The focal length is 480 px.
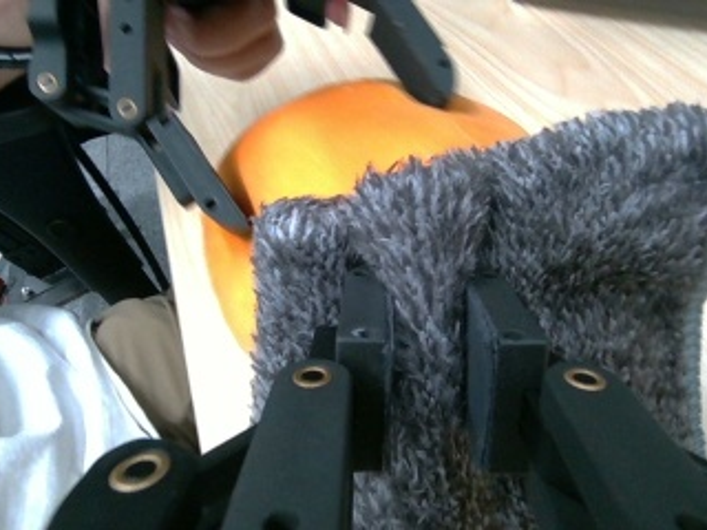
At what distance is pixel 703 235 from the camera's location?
82mm

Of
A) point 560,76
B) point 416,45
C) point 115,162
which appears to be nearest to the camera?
point 416,45

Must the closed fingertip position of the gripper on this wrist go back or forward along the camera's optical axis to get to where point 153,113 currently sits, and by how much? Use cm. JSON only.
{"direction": "forward", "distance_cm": 2.7}

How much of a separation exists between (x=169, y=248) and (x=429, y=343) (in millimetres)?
236

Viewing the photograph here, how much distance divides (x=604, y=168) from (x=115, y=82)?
0.131 meters

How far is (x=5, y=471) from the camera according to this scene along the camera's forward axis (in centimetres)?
25.0

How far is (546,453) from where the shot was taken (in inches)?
2.54

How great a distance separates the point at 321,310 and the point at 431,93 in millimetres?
96

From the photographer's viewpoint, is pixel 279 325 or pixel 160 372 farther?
pixel 160 372

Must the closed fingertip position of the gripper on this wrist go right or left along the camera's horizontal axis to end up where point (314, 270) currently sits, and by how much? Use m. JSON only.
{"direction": "left", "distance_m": 0.020}

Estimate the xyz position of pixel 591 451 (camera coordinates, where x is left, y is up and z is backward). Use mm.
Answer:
(-26, -21, -52)

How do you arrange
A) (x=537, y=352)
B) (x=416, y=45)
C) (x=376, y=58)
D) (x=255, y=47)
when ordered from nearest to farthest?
(x=537, y=352) → (x=416, y=45) → (x=255, y=47) → (x=376, y=58)

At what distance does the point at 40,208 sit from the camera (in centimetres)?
43.4

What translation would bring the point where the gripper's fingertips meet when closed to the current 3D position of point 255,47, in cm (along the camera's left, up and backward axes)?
(5.3, 9.5, -8.5)

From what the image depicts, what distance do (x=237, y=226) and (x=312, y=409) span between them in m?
0.101

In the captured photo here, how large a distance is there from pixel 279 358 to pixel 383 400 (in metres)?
0.029

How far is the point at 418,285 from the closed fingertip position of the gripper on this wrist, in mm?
31

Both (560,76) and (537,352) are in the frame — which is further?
(560,76)

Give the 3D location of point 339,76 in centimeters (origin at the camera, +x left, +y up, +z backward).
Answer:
(0.9, 12.7, -32.4)

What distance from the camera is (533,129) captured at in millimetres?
246

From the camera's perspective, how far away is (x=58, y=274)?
1.381m

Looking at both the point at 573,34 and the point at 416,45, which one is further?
the point at 573,34

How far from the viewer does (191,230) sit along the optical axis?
286 millimetres

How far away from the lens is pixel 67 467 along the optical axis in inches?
10.67

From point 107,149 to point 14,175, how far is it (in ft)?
4.848

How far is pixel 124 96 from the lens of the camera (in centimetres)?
13.9

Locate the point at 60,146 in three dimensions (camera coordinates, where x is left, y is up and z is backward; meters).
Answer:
(0.236, 0.096, -0.396)
